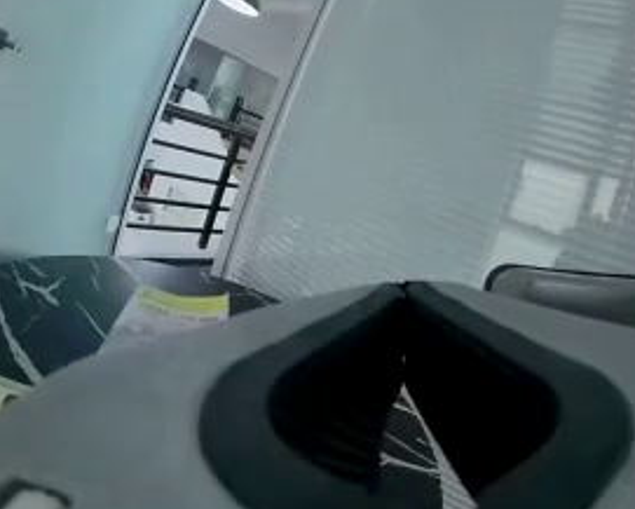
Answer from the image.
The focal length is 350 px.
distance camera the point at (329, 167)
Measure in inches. 36
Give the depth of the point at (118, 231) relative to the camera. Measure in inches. 72
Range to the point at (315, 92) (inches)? 37
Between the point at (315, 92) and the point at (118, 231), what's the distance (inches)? 55
